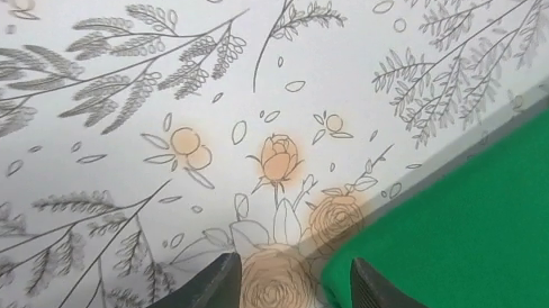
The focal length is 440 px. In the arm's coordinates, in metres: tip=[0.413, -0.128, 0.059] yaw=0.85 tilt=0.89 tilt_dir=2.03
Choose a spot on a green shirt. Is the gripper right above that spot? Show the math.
Green shirt: at (530, 231)
Going straight down, the gripper lands at: (255, 249)
Error right in the picture ≈ 0.133 m
Error up in the picture ≈ 0.005 m
Picture right, in the arm's axes = (cos(yaw), sin(yaw)) = (cos(0.85), sin(0.85)) = (0.660, 0.751)
Picture up, in the arm's axes = (-sin(yaw), cos(yaw)) = (-0.751, 0.660)
Move = error right · picture right + error up · picture up = 0.133 · (0.660, 0.751) + 0.005 · (-0.751, 0.660) = (0.084, 0.103) m
Goal = tip + move = (0.413, -0.128) + (0.084, 0.103) = (0.497, -0.025) m
Distance to move = √(0.084² + 0.103²) = 0.133 m
Lined up (within 0.02 m)? 0.133 ≥ 0.02, so no
